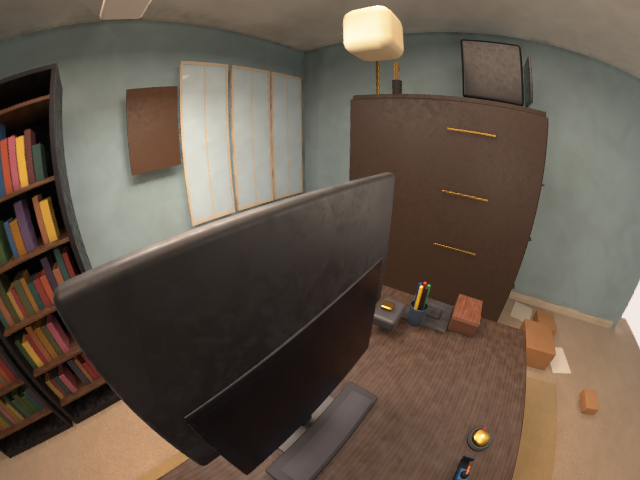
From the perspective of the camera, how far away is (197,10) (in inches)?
51.34

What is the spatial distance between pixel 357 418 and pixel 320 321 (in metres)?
0.52

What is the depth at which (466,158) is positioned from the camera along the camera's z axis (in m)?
1.57

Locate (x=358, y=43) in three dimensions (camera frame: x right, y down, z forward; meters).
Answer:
(0.233, -1.191, 1.118)

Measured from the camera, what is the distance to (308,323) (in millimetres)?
390

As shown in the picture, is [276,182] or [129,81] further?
[276,182]

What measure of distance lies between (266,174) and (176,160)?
117.9 cm

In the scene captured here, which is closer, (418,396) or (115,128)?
(418,396)

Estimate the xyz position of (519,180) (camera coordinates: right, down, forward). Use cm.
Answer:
(150.0, -44.7, 135.0)

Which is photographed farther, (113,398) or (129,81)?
(129,81)

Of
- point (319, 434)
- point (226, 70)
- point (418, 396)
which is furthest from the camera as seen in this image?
point (226, 70)

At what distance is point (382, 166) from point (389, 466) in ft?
6.82

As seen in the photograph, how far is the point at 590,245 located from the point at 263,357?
329.0cm

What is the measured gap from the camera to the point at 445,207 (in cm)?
180.9

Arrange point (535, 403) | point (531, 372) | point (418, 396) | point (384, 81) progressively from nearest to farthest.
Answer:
point (418, 396) < point (535, 403) < point (531, 372) < point (384, 81)

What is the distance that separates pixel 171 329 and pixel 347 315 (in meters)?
0.39

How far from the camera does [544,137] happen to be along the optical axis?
110.7 centimetres

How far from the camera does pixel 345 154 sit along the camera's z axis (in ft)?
10.21

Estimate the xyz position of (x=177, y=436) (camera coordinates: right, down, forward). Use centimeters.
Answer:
(-18.5, 25.5, 20.2)

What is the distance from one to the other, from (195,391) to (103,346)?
13.2 cm

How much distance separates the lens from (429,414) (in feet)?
2.13

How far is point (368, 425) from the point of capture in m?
0.64

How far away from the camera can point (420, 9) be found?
1.39 m
